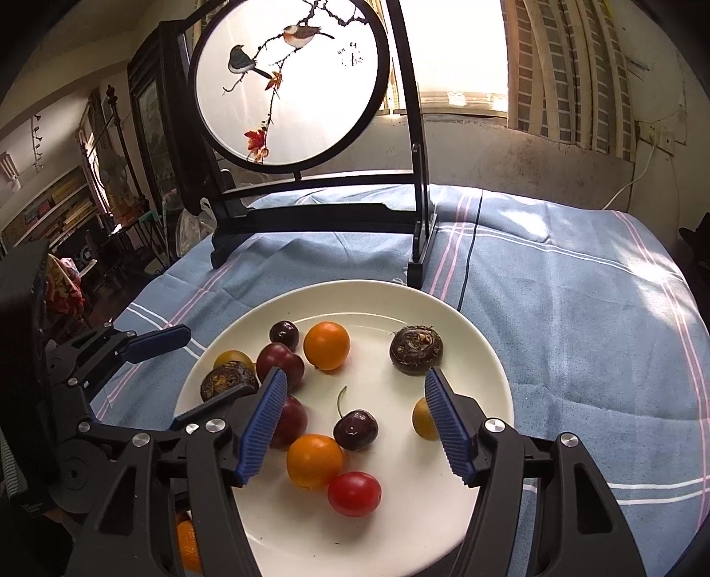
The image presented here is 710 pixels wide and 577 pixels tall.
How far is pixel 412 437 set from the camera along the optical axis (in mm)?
170

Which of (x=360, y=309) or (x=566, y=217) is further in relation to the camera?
(x=566, y=217)

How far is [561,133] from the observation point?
464mm

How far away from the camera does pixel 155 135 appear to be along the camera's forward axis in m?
1.053

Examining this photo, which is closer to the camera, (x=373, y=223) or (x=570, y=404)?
(x=570, y=404)

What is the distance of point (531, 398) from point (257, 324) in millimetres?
254

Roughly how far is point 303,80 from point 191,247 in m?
1.059

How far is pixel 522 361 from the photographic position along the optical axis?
7.87 inches

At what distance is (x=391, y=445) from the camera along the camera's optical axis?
6.65 inches

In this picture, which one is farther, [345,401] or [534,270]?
[534,270]

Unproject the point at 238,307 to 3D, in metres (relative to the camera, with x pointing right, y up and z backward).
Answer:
(-0.151, -0.007, -0.325)

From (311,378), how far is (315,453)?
0.086 m

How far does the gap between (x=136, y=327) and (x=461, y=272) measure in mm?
477

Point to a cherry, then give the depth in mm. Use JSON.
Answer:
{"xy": [356, 429], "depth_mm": 158}

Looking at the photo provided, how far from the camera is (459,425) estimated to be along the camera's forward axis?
3.07 inches

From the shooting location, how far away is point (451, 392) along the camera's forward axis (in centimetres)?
9.6

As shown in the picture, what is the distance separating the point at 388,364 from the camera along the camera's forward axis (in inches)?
8.69

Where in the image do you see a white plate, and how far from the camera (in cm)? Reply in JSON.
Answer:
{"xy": [466, 337], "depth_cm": 19.7}

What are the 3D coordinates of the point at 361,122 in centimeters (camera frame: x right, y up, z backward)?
(0.6, 21.1, -27.2)

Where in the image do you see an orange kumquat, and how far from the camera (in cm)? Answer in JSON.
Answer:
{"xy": [314, 462], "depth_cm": 13.9}
